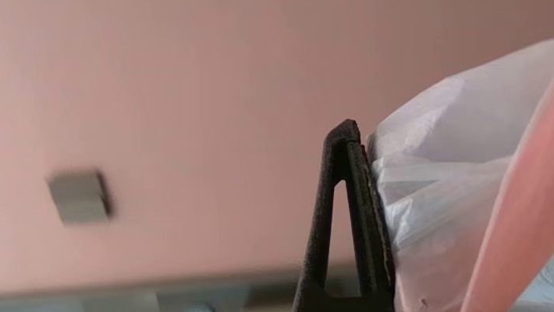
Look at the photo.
[request] What's the depth of the point at (x=34, y=98) in this frame?
A) 0.538 meters B) 0.896 meters
[reply] B)
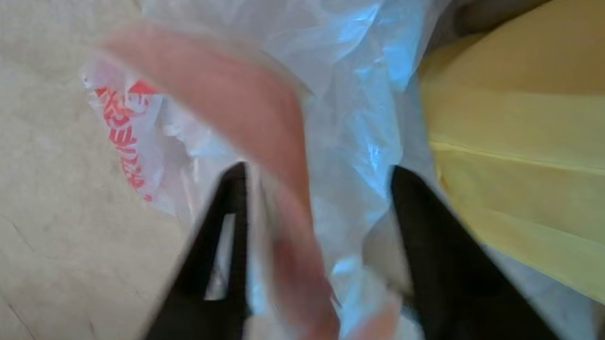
[request] What's the depth of the point at (x=378, y=247) in this frame?
A) 0.362 meters B) 0.171 meters
[reply] A)
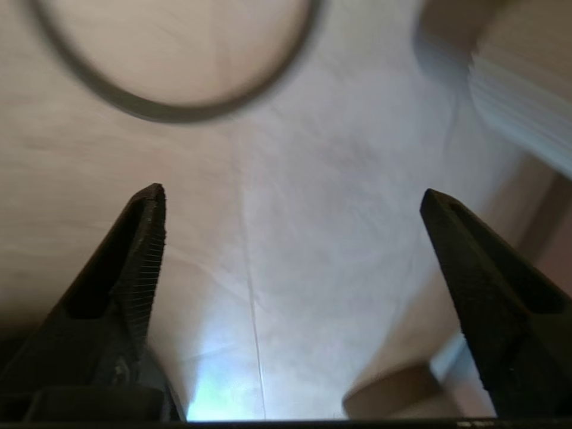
[request] What's the depth of the point at (x=131, y=183) in this frame?
A) 0.934 meters B) 0.208 meters C) 1.981 meters D) 0.440 meters
[reply] D)
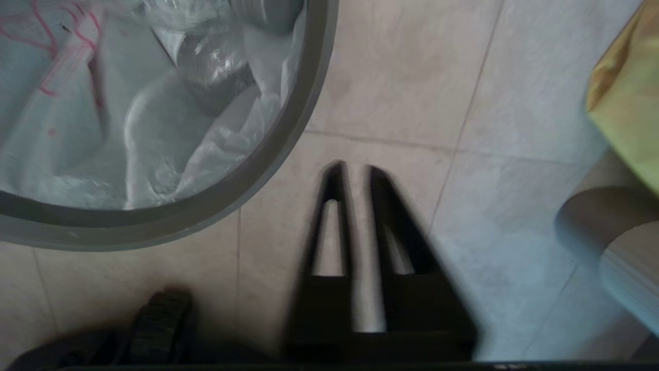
[request] What's the depth of the point at (x=503, y=164) in this frame?
A) 1.028 meters B) 0.507 meters C) 0.123 meters D) 0.250 meters
[reply] B)
